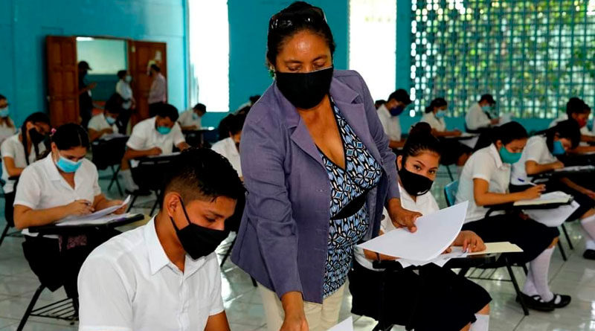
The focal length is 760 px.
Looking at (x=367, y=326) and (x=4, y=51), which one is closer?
(x=367, y=326)

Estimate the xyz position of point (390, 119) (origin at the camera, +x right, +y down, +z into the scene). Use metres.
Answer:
(1.09, -0.54, 8.94)

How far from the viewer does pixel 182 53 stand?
51.3 feet

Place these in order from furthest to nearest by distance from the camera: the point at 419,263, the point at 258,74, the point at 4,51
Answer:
the point at 258,74 → the point at 4,51 → the point at 419,263

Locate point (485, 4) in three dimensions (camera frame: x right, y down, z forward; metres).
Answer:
(2.98, -2.56, 12.05)

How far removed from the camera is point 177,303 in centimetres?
180

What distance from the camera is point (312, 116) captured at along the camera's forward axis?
203cm

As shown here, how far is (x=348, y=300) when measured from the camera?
176 inches

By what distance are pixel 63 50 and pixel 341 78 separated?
1051 cm

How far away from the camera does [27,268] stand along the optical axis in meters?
5.22

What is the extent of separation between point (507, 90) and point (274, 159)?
10895mm

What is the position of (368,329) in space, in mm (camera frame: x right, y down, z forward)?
(368, 852, 3936)

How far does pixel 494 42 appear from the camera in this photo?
39.7 feet

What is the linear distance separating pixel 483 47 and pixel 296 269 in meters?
11.0

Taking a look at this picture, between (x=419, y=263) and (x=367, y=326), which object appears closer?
(x=419, y=263)

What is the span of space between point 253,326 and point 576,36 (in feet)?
30.5

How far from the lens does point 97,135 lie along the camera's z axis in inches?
341

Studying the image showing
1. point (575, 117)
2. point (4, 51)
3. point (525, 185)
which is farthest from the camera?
point (4, 51)

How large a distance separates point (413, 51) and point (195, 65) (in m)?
5.02

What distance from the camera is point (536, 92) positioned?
1201 centimetres

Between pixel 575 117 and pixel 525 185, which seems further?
pixel 575 117

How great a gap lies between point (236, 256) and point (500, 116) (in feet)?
33.6

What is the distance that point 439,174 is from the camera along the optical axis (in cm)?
998
